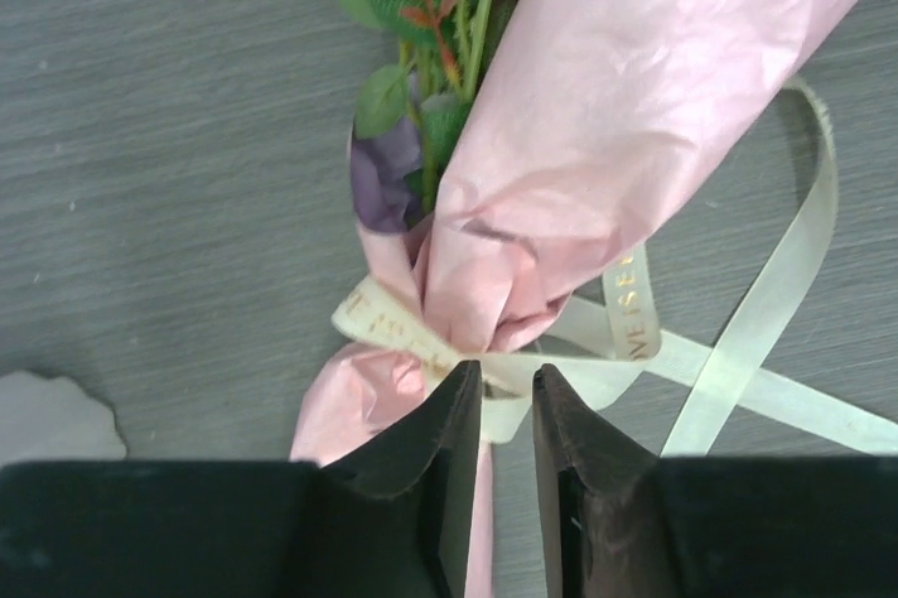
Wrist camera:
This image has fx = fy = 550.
Report the distance the green stem at <471, 72> lies ahead of the fingertips along the gripper's heading.
[1] 8 inches [2] 5 inches
-> [2]
Along the gripper's pointing direction, would the cream ribbon at <616, 331> lie beyond a 2 inches advance?
[1] Yes [2] No
-> [1]
Gripper aimed at the green stem at <471, 72>, within 2 inches?
[1] No [2] Yes
-> [2]
